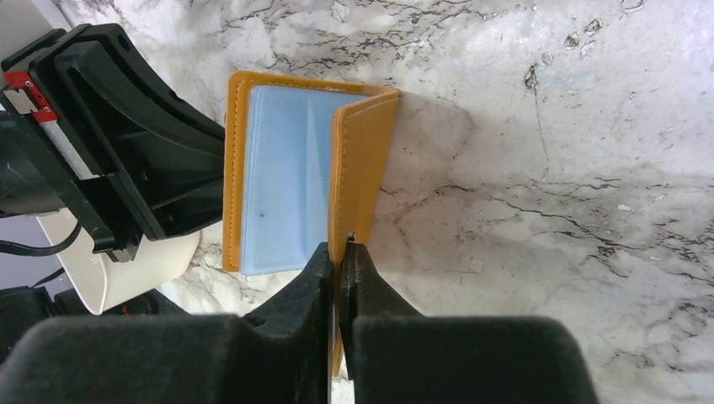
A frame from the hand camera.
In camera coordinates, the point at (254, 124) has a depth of 14.3 cm.
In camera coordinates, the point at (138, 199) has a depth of 17.9 cm.
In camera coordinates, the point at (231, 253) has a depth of 16.7 cm.
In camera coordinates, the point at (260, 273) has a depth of 16.6 cm.
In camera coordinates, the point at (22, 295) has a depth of 39.5 cm.
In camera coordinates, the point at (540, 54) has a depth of 13.5 cm.
